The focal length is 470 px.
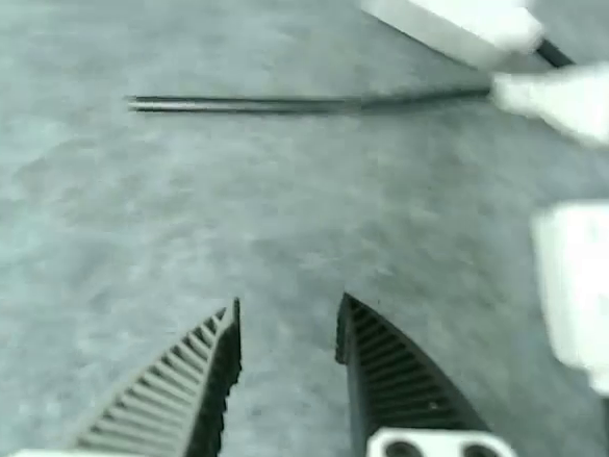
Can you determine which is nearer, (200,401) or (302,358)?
(200,401)

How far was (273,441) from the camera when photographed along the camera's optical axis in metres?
0.13

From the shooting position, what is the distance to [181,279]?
13.2 centimetres

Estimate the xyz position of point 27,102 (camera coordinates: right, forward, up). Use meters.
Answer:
(-0.081, 0.135, 0.037)

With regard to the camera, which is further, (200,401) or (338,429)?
(338,429)

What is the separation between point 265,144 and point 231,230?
0.087ft

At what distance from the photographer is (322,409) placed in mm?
134

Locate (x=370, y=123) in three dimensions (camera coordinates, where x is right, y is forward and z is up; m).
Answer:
(0.019, 0.135, 0.030)

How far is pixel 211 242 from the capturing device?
13.2 cm

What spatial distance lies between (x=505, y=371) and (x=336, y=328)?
5.0cm

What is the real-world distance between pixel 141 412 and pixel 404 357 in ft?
0.17

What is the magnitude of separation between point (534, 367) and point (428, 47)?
9.6 cm

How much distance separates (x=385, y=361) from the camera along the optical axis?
0.10 m

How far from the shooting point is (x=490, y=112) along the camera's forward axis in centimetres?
13.6

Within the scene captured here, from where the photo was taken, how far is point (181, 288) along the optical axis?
0.13 meters

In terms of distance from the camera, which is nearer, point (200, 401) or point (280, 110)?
point (200, 401)

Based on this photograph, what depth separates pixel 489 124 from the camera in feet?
0.45

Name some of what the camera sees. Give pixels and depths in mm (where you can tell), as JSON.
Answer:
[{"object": "white plug", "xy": [576, 99], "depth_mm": 132}, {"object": "black cord", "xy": [305, 106]}]
